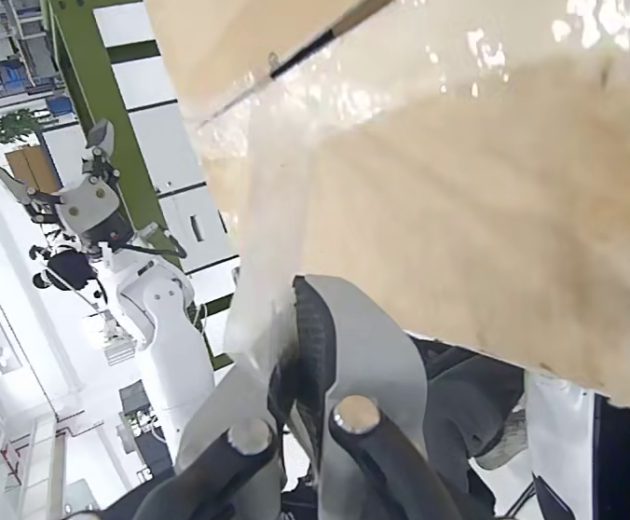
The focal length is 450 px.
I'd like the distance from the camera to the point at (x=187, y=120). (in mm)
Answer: around 329 mm
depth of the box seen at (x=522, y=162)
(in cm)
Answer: around 11.5 cm
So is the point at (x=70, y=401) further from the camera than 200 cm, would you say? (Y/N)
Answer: Y
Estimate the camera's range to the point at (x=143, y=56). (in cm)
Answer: around 96.0 cm
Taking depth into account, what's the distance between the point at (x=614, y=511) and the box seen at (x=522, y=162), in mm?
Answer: around 699 mm
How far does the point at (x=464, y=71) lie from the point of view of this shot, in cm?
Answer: around 12.1 cm
